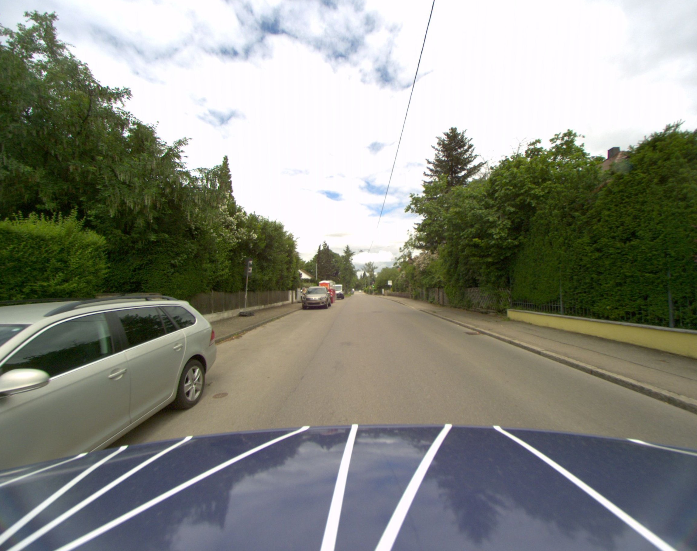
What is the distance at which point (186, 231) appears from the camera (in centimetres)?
933

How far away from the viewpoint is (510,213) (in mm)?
9869

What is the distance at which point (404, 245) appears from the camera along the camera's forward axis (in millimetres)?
43770

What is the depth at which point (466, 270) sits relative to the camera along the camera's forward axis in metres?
13.8

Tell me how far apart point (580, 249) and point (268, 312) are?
15074 mm

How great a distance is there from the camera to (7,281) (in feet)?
15.7

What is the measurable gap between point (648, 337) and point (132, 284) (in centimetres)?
1282

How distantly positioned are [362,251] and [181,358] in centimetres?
3197

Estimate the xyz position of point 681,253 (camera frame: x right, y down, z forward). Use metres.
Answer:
(6.12, -0.39, 4.95)

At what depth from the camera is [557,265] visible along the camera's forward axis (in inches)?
319

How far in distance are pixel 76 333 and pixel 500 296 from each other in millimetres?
12307

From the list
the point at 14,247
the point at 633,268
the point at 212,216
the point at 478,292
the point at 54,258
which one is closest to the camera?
the point at 14,247

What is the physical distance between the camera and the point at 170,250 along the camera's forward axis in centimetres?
856

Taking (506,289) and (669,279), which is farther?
(506,289)

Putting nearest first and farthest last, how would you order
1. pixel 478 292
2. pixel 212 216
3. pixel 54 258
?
pixel 54 258 → pixel 212 216 → pixel 478 292

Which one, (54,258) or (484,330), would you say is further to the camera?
(484,330)

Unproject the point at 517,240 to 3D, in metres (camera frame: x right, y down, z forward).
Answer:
(6.31, -1.30, 10.23)

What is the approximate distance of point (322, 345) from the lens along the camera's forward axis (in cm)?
788

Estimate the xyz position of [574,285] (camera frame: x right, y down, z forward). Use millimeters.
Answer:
(6243, 275, 7472)

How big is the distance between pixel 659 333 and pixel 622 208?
2840 mm

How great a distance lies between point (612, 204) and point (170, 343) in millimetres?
9359

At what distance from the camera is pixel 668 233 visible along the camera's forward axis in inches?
204
